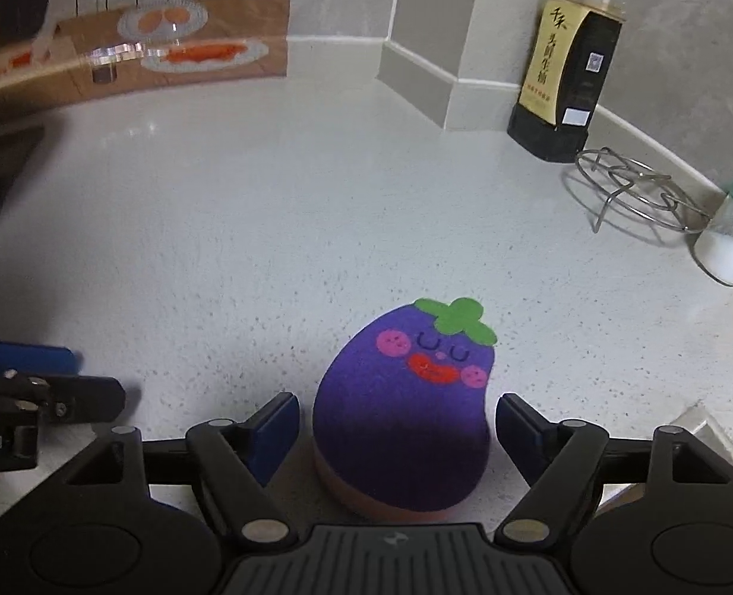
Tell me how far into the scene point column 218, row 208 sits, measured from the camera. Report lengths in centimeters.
Around 30.4 centimeters.
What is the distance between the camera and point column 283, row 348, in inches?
Around 8.6 inches.
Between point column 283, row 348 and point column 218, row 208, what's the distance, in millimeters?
Around 140 millimeters.
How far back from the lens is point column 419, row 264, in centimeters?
Around 28.1 centimeters.
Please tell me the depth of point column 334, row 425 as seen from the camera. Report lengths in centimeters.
Around 13.1 centimeters.
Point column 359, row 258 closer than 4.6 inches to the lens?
No.
